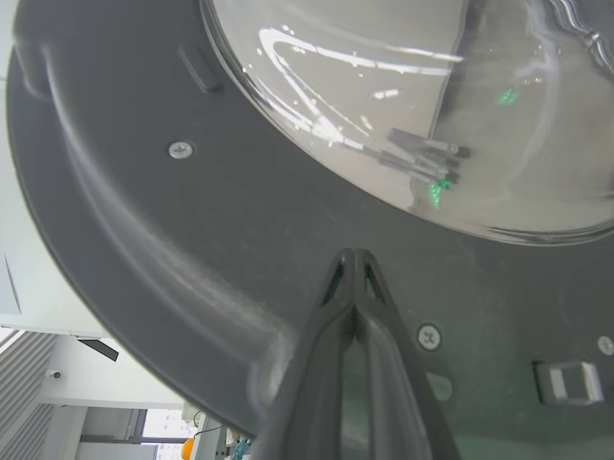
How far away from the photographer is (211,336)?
11.7cm

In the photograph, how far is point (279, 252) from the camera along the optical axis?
0.408 ft

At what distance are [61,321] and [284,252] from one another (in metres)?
1.499

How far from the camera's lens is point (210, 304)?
0.115 meters

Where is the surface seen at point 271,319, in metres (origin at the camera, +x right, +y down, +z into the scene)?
(-0.012, 0.031, 0.112)

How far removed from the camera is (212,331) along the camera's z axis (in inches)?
4.59

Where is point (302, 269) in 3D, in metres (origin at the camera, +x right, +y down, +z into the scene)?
(-0.002, 0.015, 0.121)

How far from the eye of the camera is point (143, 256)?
0.400 ft

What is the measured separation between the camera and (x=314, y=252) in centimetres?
12.7

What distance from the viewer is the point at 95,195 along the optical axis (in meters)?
0.134

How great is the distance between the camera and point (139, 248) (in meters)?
0.123

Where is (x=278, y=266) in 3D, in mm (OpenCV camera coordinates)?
(-11, 14, 120)

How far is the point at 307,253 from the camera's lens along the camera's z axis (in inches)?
4.98
